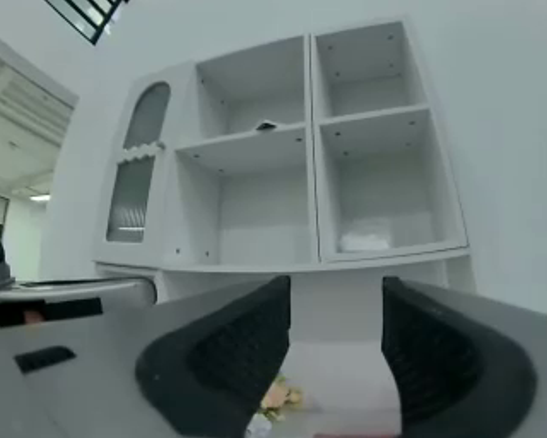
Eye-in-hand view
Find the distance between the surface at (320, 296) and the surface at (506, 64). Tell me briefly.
Somewhere around 99.7 cm.
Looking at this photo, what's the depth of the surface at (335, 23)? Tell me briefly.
That's 83.3 cm.
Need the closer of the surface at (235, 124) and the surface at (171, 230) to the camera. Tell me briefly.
It's the surface at (171, 230).
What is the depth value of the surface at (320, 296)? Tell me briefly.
That's 71.6 cm.
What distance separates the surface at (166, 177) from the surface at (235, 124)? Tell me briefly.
Straight line: 36.0 cm.
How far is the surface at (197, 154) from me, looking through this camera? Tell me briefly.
Looks like 72.8 cm.
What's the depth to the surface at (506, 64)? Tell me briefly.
About 53.8 cm.
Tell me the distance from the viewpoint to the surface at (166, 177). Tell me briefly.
Looks like 67.9 cm.
